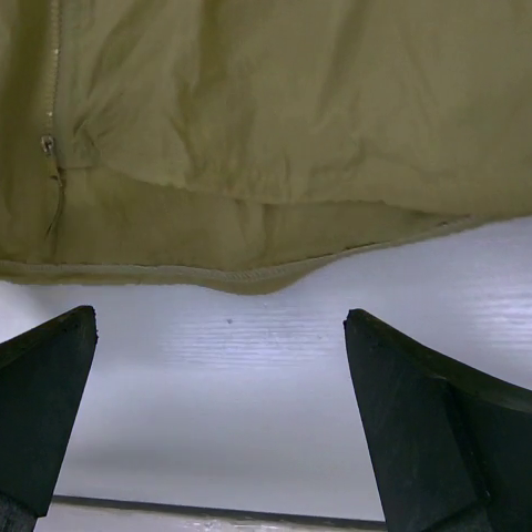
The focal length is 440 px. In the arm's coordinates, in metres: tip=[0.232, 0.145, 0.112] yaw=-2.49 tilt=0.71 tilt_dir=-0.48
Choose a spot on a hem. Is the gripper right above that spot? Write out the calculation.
Hem: at (237, 276)
Where the gripper would land: (285, 260)
Error right in the image ≈ -0.026 m
Error up in the image ≈ -0.011 m
Image right, in the arm's axes = (cos(yaw), sin(yaw)) = (cos(-2.49), sin(-2.49)) = (-0.795, -0.606)
Image up, in the arm's axes = (-sin(yaw), cos(yaw)) = (0.606, -0.795)
Move = error right × image right + error up × image up = -0.026 × (-0.795, -0.606) + (-0.011) × (0.606, -0.795) = (0.014, 0.025) m
New position = tip + move = (0.232, 0.145) + (0.014, 0.025) = (0.246, 0.170) m
Length of the move = √(0.014² + 0.025²) = 0.029 m
Lined up (within 0.02 m)? 0.029 ≥ 0.02, so no
